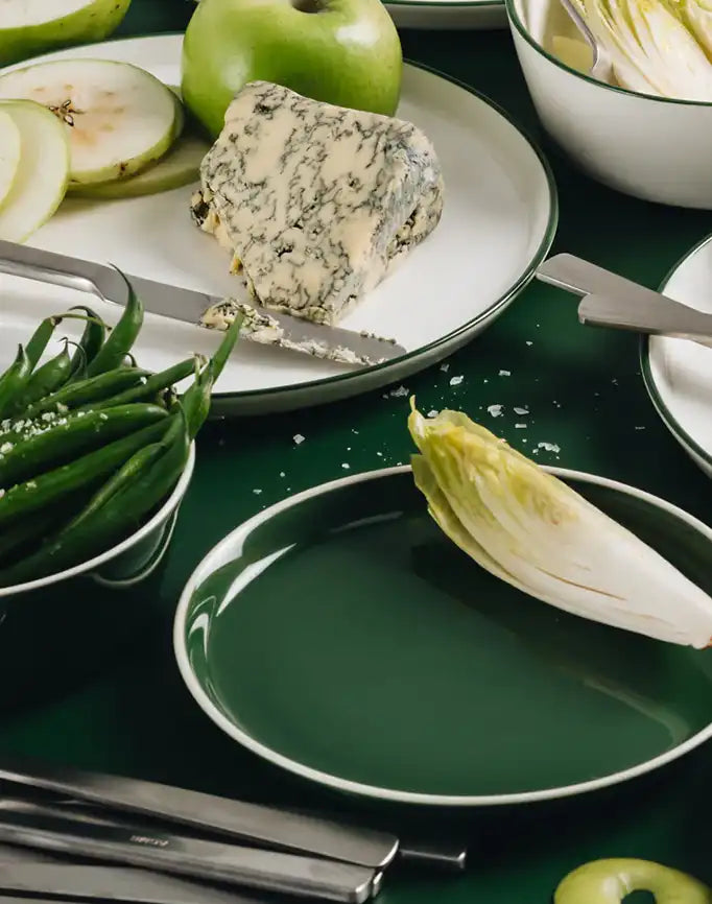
How much distance separates the camera from the blue cheese wedge? Tell me briefly. Answer: Close to 27.7 inches.
How much distance separates the camera from the green bean seen at (89, 390)? Tell me briefly. Answer: Close to 22.7 inches.
How much distance separates the camera from the fruit slice with skin seen at (155, 174)? Tell me briefly. Answer: Close to 30.1 inches.
Width across the blue cheese wedge, please. Tell me briefly. Answer: About 3.2 inches.
